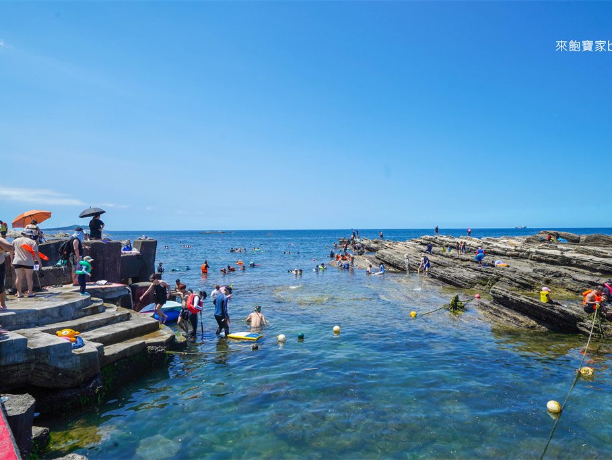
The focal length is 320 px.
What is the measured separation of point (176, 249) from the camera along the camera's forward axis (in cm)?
7385

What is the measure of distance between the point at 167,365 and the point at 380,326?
10082 mm

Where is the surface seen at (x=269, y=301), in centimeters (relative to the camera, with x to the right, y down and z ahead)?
(-256, 510, 2278)

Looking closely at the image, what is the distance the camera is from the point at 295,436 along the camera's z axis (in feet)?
24.7

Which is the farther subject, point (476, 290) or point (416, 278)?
point (416, 278)

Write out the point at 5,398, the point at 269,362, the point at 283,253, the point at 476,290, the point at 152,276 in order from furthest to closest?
the point at 283,253 → the point at 476,290 → the point at 152,276 → the point at 269,362 → the point at 5,398

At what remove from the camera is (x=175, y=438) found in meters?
7.51

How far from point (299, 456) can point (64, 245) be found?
1410cm

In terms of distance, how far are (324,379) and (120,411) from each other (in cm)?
580

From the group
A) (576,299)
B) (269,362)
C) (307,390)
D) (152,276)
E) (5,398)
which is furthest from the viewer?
(576,299)

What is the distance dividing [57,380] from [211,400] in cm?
378

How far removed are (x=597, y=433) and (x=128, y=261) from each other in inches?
833

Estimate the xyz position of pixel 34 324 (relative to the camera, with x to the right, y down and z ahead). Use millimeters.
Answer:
(-8164, 2853, 9911)

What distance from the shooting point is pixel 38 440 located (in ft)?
21.6

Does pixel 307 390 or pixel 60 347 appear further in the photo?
pixel 307 390

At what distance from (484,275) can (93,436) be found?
27147mm

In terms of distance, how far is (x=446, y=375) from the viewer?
10636 mm

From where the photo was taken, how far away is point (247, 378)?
10581 mm

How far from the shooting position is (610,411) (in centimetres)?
843

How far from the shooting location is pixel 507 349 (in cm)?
1304

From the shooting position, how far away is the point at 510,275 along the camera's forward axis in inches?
833

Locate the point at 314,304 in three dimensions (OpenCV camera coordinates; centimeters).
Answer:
(62, 512, 2171)

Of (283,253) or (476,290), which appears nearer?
(476,290)
